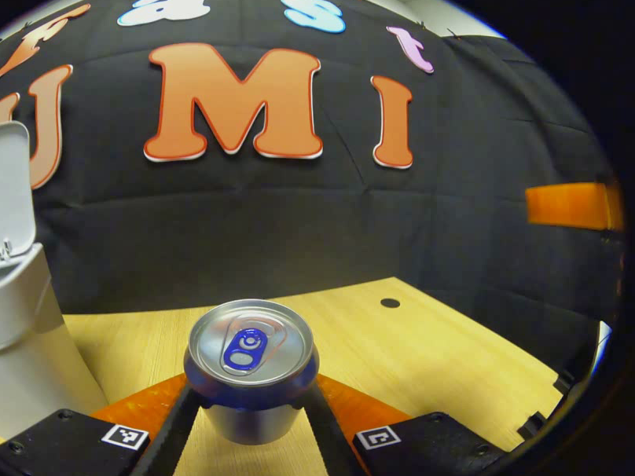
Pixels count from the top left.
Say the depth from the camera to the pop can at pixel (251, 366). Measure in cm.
8.6

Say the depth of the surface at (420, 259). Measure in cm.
78.4

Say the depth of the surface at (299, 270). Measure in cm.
62.3

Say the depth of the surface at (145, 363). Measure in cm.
34.5

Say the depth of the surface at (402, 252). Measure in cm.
74.4

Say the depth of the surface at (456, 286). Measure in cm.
89.8

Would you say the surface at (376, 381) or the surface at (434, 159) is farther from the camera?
surface at (434, 159)

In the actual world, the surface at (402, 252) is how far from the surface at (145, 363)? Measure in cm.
74.2

